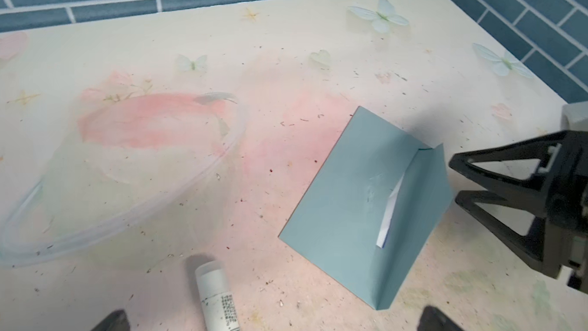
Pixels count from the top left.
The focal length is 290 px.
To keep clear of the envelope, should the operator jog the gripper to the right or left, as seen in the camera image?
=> left
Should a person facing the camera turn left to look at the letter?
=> yes
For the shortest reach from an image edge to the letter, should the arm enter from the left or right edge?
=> right
